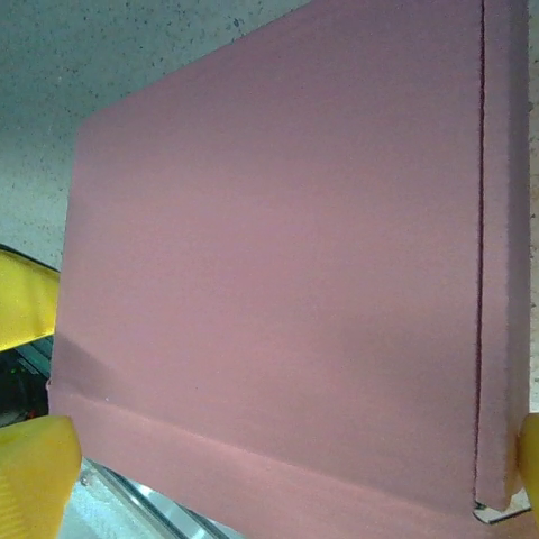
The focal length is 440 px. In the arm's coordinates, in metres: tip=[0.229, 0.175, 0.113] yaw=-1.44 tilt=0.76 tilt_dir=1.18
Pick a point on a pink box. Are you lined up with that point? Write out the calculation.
Pink box: at (293, 330)
Where the gripper would land if lowered straight down: (339, 411)
Gap right in the picture ≈ -0.017 m
Gap up in the picture ≈ 0.016 m
Picture right, in the arm's axes = (cos(yaw), sin(yaw)) = (cos(-1.44), sin(-1.44)) = (0.130, -0.991)
Picture up, in the arm's axes = (-sin(yaw), cos(yaw)) = (0.991, 0.130)
Move = gap right × picture right + gap up × picture up = -0.017 × (0.130, -0.991) + 0.016 × (0.991, 0.130) = (0.014, 0.019) m
Target = tip + move = (0.229, 0.175) + (0.014, 0.019) = (0.243, 0.194) m
Distance to move = √(0.014² + 0.019²) = 0.024 m
Lined up (within 0.02 m)? 0.024 ≥ 0.02, so no
